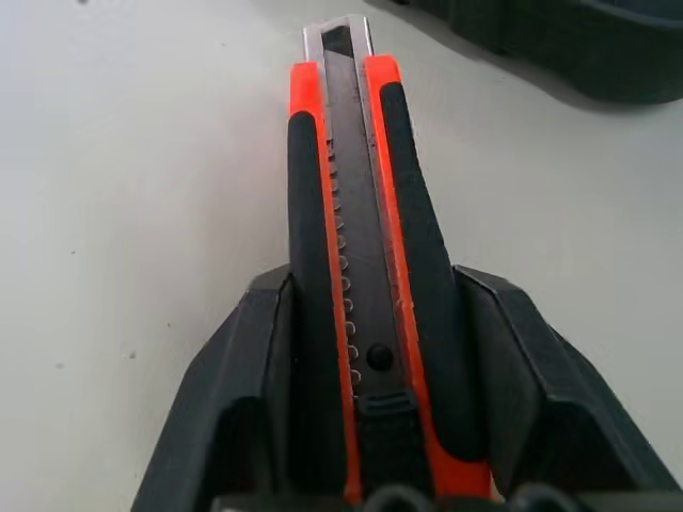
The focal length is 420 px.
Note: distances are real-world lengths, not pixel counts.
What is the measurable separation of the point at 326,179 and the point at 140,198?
0.06 meters

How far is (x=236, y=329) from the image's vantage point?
6.9 centimetres

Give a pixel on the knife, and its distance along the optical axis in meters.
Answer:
[359,203], 0.096 meters

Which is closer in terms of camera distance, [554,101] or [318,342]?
[318,342]

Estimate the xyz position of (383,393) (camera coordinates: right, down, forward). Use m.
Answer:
(0.008, 0.024, 0.076)

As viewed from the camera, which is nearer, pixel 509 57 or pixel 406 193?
pixel 406 193

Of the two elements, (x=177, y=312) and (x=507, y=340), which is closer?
(x=507, y=340)

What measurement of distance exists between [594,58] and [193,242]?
0.12 m

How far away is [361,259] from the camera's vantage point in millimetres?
90

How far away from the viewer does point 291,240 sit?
9.2cm

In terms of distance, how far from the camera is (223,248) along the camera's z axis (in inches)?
4.07

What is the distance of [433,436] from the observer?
0.231 feet

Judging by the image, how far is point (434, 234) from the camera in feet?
0.28

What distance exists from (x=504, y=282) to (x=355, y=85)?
6.7 centimetres

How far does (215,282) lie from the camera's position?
99mm

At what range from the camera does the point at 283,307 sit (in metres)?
0.08

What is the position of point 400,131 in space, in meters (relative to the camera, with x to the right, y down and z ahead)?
(0.014, -0.030, 0.099)

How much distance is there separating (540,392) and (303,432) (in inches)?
1.52
